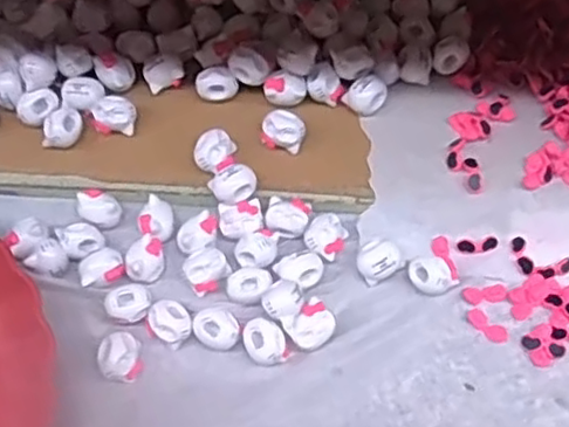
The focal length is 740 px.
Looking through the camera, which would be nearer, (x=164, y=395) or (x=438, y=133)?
(x=164, y=395)

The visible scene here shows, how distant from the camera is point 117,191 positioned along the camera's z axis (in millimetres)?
456

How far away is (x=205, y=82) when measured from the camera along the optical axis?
0.470m

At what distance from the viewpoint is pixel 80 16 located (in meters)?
0.486

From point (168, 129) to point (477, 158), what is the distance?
191mm

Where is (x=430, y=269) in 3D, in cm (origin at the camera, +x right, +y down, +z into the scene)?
(8.2, 3.2, 41.0)

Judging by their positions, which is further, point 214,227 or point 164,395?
point 214,227

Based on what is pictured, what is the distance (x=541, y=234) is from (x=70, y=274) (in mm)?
275

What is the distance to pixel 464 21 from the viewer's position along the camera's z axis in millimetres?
487

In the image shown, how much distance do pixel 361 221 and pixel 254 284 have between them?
0.076 metres

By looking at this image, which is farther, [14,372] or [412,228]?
[412,228]

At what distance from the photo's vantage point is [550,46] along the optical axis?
0.462 m

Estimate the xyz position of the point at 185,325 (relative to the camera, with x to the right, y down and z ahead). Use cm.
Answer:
(-5.3, 6.1, 40.1)

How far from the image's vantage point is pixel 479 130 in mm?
453

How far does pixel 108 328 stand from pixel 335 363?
13.1 centimetres

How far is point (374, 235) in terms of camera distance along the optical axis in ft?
1.432

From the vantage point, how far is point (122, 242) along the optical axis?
0.452 meters

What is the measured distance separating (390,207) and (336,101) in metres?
0.079

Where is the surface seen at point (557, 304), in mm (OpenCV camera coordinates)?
(154, 52, 411)

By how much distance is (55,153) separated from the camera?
1.541 ft

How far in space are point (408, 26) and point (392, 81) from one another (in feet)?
0.146
